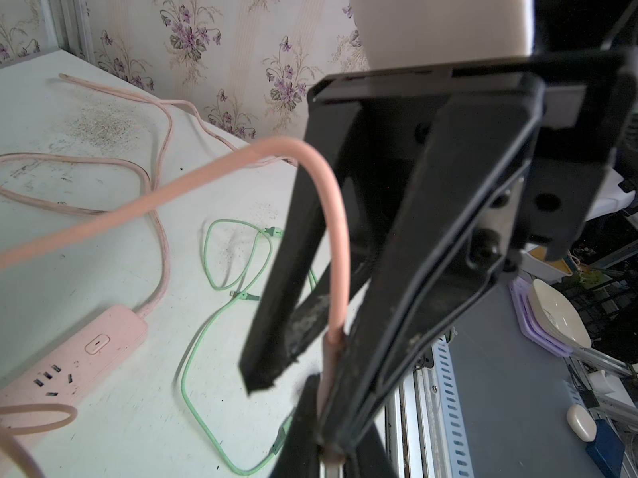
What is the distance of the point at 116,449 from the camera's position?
0.846 ft

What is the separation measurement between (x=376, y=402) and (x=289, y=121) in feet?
2.12

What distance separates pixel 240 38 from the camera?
537 millimetres

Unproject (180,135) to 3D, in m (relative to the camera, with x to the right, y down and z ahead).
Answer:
(-0.260, -0.184, 0.523)

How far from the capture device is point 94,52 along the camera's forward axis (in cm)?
59.1

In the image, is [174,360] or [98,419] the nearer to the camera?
[98,419]

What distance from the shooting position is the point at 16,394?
0.24m

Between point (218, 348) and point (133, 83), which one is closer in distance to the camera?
point (218, 348)

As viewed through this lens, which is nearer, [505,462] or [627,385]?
[505,462]

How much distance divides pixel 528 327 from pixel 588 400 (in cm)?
17.0

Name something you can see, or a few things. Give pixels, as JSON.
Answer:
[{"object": "pink charging cable", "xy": [204, 174]}]

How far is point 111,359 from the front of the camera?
10.84 inches

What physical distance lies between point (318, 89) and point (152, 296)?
33.7 centimetres

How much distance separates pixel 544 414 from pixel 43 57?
3.604ft

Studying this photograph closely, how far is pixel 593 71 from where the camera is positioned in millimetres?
61

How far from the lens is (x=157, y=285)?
0.35 metres

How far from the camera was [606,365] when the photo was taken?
2.089ft

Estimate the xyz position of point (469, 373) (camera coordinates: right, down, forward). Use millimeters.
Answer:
(274, 227, 474)
